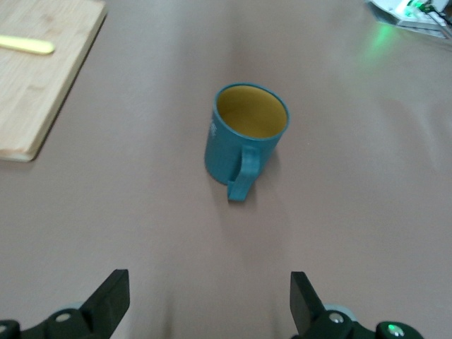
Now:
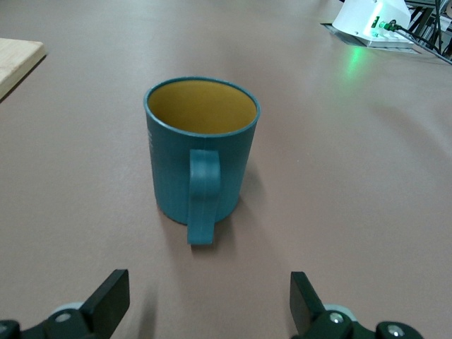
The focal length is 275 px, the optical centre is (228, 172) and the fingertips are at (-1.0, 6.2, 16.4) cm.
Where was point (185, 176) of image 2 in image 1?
[235, 158]
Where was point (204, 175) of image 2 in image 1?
[250, 163]
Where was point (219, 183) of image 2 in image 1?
[258, 169]
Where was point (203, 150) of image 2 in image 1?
[251, 146]
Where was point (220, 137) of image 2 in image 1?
[262, 140]
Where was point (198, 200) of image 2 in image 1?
[242, 177]
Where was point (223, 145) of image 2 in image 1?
[263, 145]
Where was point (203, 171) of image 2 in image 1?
[249, 161]
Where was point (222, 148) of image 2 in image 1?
[262, 146]
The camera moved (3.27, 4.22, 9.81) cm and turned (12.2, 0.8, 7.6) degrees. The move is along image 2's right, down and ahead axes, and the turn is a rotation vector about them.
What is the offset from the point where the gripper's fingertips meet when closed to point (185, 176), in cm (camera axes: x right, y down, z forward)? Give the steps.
Match in image 1: (235, 158)
Lens distortion: small
Without the rotation = (235, 158) rotated by (-12.2, -0.8, -7.6) degrees = (233, 216)
Disparity in x = 233 - 185 = 48 px
Pixels from centre = 233 - 228 = 5 px
Depth = (focal length * move right - pixels from centre * move ahead) / disparity = (275 * 3.27 - 5 * 9.81) / 48 = (899.25 - 49.05) / 48 = 850.2 / 48 = 17.7 cm
Right of the camera = (x - centre x) * depth / focal length = (185 - 228) * 17.7 / 275 = -2.8 cm
Down from the camera = (y - centre y) * depth / focal length = (176 - 172) * 17.7 / 275 = 0.3 cm
From the fingertips = (right, down, depth) - fingertips = (-2.8, 0.3, 17.7) - (-1.0, 6.2, 16.4) = (-1.8, -5.9, 1.3) cm
Is that point where the fingertips would close? no
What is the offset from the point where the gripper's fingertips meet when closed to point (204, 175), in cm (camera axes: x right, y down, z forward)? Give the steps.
Match in image 1: (250, 163)
Lens distortion: small
Without the rotation = (250, 163) rotated by (-12.2, -0.8, -7.6) degrees = (249, 219)
Disparity in x = 249 - 204 = 45 px
Pixels from centre = 249 - 228 = 21 px
Depth = (focal length * move right - pixels from centre * move ahead) / disparity = (275 * 3.27 - 21 * 9.81) / 45 = (899.25 - 206.01) / 45 = 693.24 / 45 = 15.4 cm
Right of the camera = (x - centre x) * depth / focal length = (204 - 228) * 15.4 / 275 = -1.3 cm
Down from the camera = (y - centre y) * depth / focal length = (175 - 172) * 15.4 / 275 = 0.2 cm
From the fingertips = (right, down, depth) - fingertips = (-1.3, 0.2, 15.4) - (-1.0, 6.2, 16.4) = (-0.3, -6.0, -1.0) cm
Is that point where the fingertips would close? no
